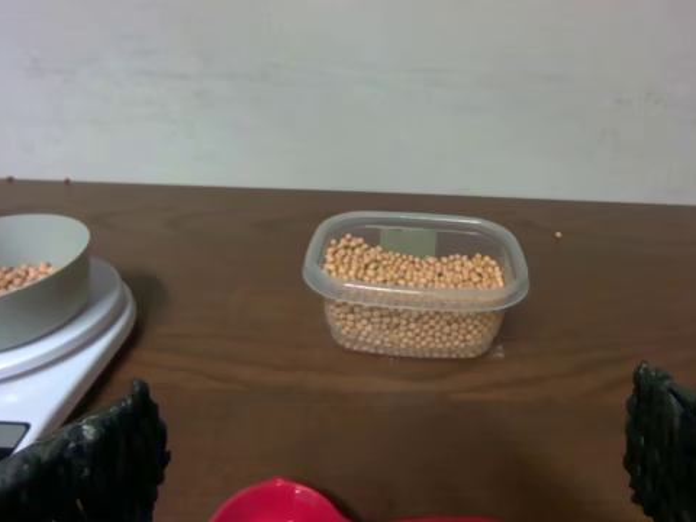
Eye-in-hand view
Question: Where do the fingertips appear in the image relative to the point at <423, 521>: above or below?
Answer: above

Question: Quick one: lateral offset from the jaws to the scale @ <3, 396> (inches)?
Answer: 9.1 to the left

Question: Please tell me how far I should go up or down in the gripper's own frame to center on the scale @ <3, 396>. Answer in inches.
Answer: 4.8 down

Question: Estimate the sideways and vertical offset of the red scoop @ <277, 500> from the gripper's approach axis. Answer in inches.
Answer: 2.0 to the left / 5.0 down

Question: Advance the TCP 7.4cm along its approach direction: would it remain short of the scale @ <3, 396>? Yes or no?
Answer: yes

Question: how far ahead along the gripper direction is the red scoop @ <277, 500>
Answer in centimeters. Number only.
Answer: 8.4

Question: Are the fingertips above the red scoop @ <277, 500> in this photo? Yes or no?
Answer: yes

